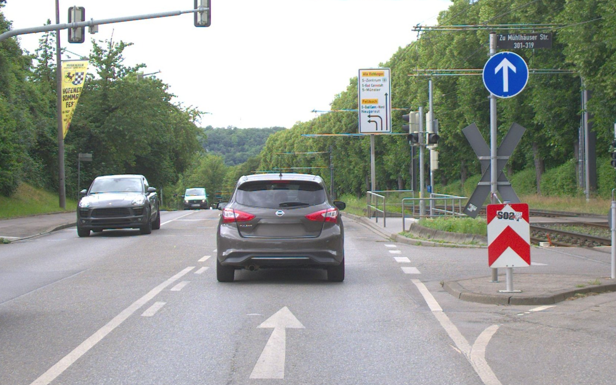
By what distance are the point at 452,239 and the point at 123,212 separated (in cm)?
959

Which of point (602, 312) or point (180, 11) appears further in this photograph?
point (180, 11)

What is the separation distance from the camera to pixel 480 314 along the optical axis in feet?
44.3

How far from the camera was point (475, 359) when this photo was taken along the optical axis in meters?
10.1

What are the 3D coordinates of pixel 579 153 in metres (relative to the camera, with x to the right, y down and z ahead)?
(13.98, -1.98, 65.01)

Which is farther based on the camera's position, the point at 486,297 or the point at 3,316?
the point at 486,297

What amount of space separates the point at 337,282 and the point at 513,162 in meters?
58.7

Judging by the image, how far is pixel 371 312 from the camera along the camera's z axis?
13714 mm

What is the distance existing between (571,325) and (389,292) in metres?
3.73

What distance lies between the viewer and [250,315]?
13.4 meters

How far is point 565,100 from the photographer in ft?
188

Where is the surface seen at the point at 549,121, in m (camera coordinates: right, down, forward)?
(12.66, -3.69, 66.21)

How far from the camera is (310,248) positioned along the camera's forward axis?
53.8 feet

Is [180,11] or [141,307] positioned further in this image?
[180,11]

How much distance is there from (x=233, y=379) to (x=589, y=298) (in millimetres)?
7043

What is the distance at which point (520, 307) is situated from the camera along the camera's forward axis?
1437cm

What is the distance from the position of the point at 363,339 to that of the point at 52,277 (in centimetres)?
835

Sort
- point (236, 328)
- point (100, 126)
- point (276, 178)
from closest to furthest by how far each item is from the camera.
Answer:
point (236, 328) < point (276, 178) < point (100, 126)

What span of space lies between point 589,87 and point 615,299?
4377 cm

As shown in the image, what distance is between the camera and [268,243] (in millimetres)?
16433

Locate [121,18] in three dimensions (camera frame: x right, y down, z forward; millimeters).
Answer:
(-4867, -4513, 32966)

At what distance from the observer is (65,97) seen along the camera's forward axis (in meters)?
68.0

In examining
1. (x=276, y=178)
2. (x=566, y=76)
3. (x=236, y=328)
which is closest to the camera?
(x=236, y=328)
